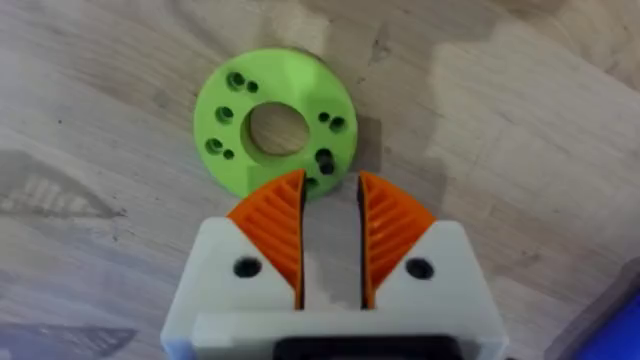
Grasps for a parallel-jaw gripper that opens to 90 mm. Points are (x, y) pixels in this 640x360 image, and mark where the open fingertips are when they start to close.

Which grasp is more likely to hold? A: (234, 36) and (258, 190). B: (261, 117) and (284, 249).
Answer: A

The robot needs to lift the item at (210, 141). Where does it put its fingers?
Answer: [[188, 77], [284, 122]]

